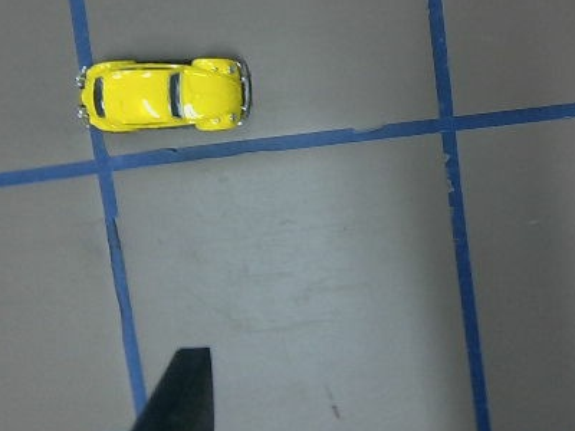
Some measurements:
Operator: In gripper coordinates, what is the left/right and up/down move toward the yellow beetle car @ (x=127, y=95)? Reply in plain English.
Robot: The alignment correction needed for the yellow beetle car @ (x=127, y=95) in the tool frame is 162 millimeters left and 47 millimeters up.
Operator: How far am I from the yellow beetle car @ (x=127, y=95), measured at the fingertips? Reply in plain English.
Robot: From the fingertips, the distance to the yellow beetle car @ (x=127, y=95) comes to 318 millimeters.
